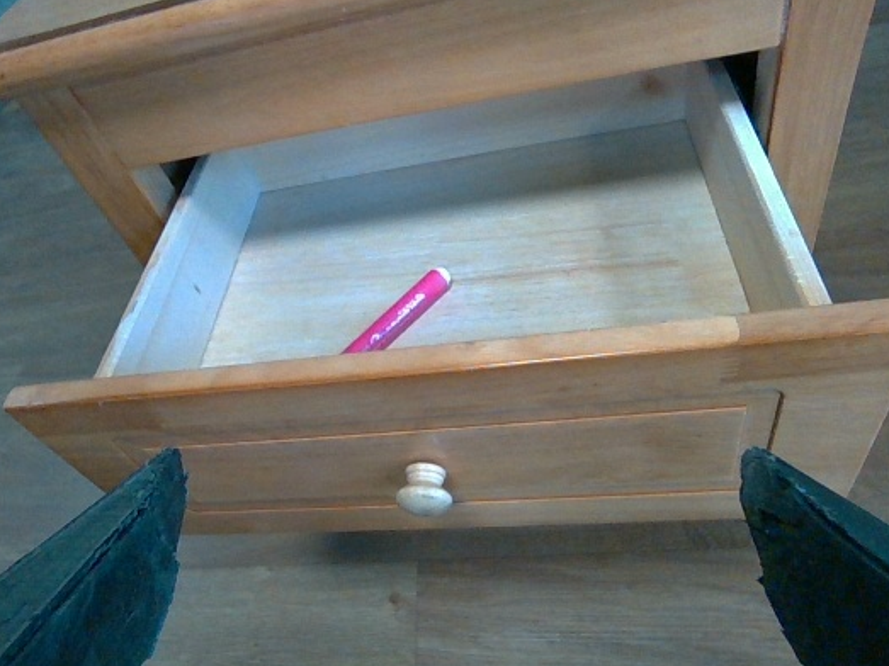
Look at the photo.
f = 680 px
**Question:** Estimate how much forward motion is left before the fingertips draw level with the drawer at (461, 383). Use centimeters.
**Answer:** ~13.5 cm

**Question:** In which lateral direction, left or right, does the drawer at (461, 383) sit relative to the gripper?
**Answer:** Right

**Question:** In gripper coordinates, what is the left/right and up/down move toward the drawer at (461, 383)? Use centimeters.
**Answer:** Right 1.7 cm, then down 8.3 cm

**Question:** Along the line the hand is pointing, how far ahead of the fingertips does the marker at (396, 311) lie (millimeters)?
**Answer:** ~286 mm

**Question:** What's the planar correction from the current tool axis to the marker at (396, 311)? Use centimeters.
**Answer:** Left 0.7 cm, then down 13.8 cm

